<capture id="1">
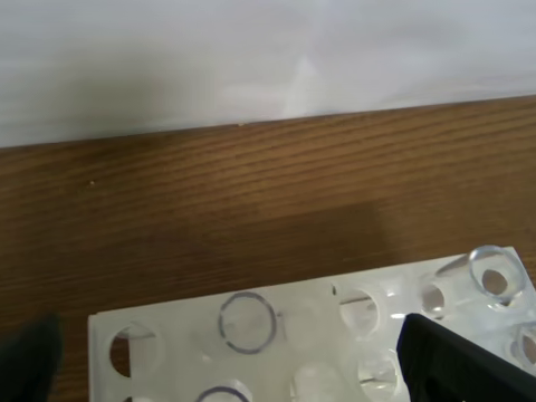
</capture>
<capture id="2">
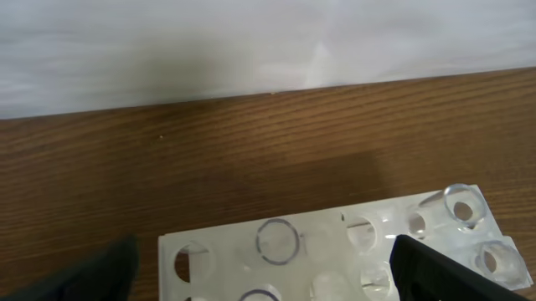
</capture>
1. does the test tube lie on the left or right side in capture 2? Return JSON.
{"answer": "right"}
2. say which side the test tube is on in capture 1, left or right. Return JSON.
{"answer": "right"}
